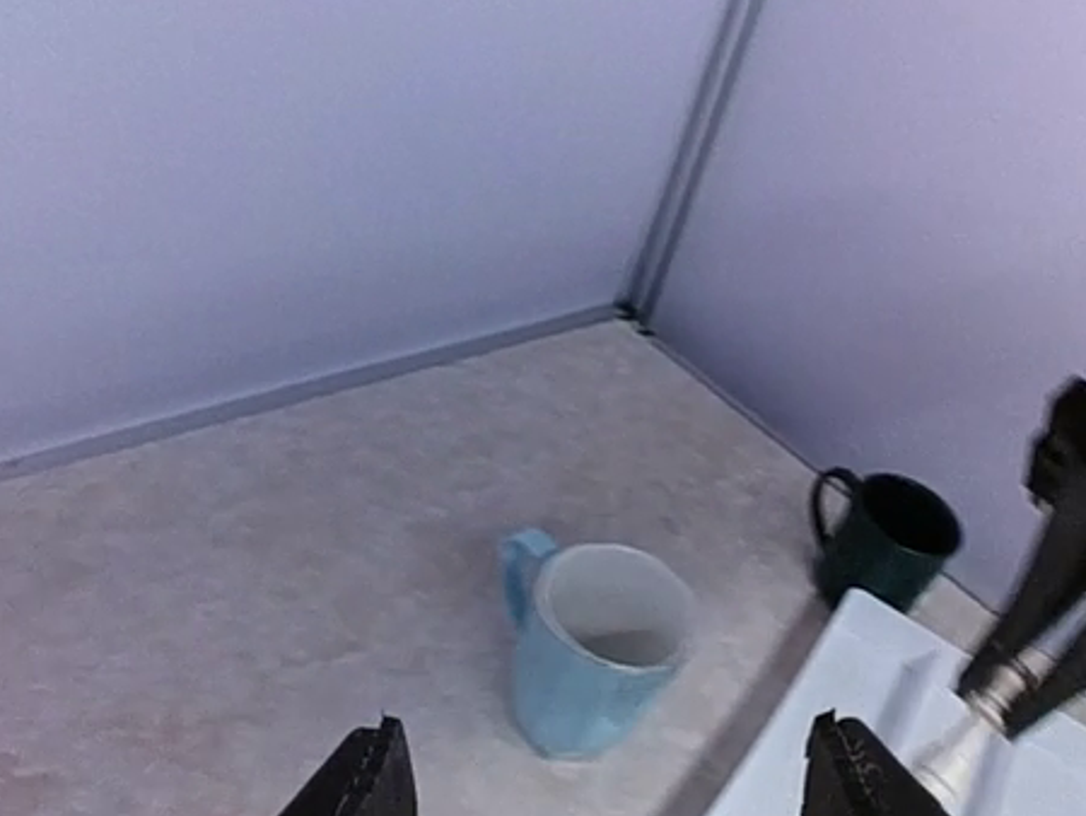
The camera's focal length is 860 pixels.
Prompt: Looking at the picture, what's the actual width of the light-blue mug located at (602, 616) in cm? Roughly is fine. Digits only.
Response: 9

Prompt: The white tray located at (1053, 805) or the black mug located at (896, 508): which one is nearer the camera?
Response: white tray

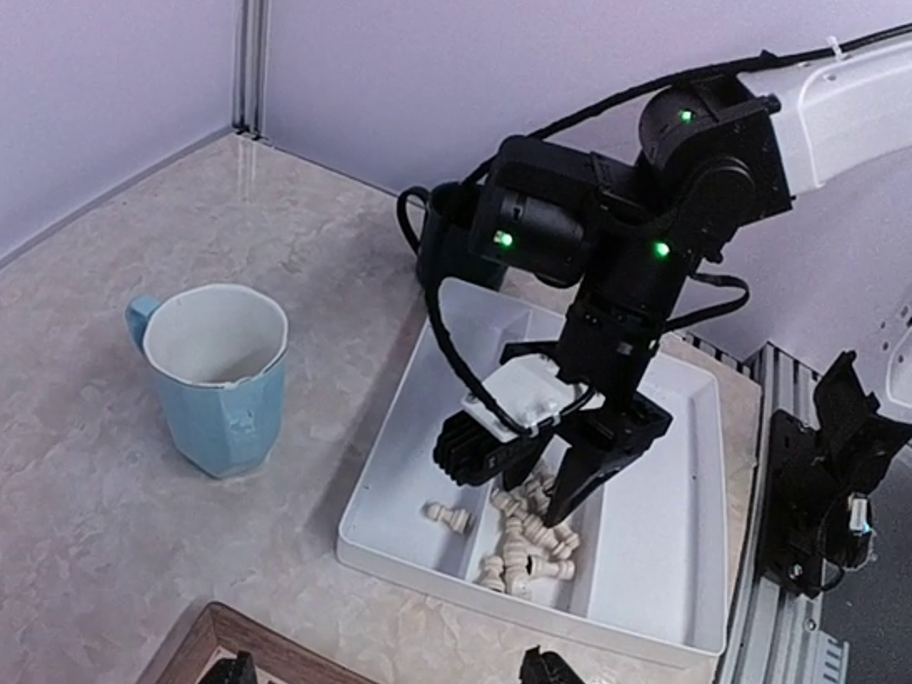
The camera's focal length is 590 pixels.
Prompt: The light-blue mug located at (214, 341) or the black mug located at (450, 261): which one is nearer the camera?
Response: light-blue mug

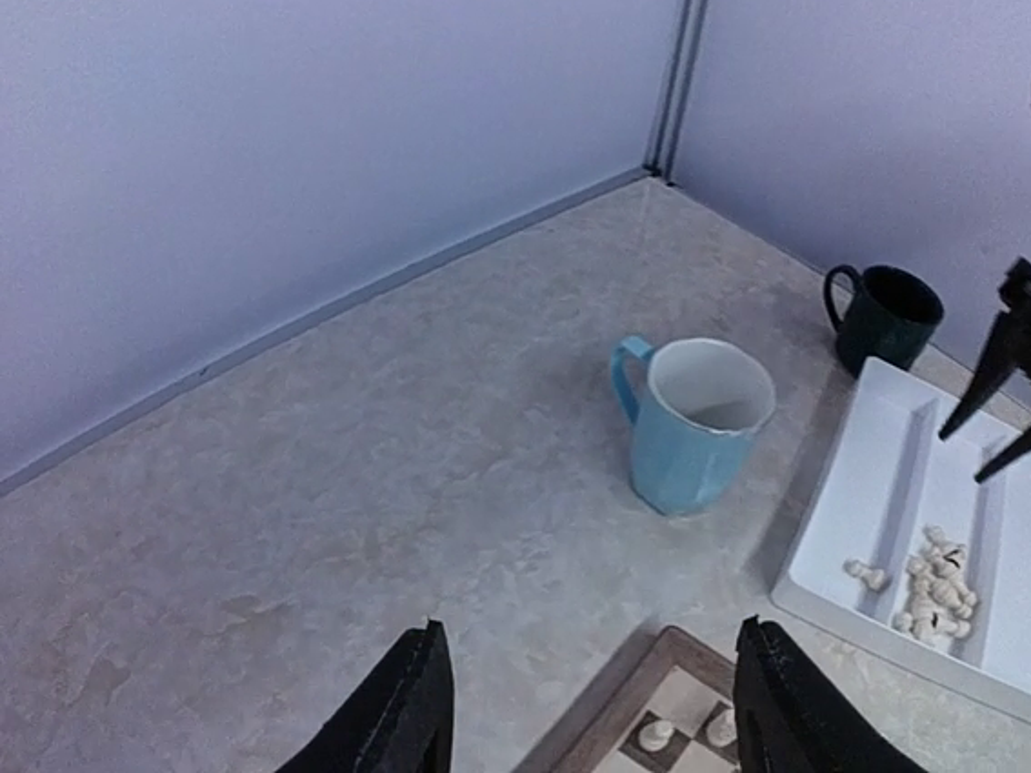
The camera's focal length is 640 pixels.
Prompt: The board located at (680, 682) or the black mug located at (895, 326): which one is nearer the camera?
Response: board

